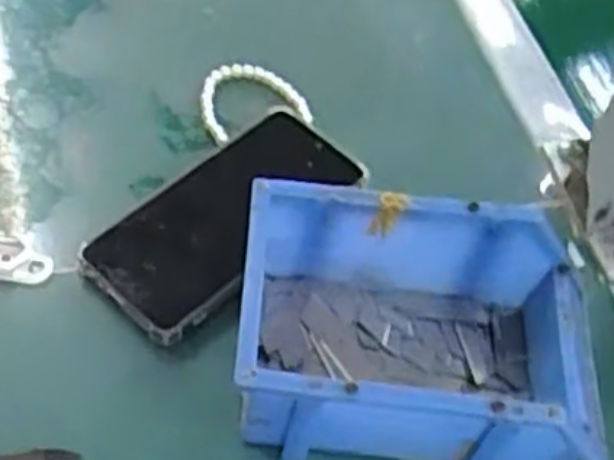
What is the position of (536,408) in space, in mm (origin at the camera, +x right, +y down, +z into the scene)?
(98, 77, 407)

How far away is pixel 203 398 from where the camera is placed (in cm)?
46.6

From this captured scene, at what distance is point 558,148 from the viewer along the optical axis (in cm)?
61.3

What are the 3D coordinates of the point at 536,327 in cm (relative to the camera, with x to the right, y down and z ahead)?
(11.9, 5.2, 50.1)

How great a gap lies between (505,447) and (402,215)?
124mm

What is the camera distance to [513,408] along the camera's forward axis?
1.329 ft

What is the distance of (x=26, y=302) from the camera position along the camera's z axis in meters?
0.50

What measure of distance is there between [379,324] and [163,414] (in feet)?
0.42

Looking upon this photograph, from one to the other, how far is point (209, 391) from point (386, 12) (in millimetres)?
342

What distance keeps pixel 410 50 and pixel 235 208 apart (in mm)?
238

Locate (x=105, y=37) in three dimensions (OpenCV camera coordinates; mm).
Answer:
(-139, -131, 640)

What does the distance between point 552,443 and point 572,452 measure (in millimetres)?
11

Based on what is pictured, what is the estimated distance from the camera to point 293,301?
50.8 centimetres

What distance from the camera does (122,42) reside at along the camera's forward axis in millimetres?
637

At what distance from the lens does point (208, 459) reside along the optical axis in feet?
1.45

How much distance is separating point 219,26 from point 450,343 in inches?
11.19

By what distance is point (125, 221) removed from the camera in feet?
1.72

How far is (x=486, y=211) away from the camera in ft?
1.55
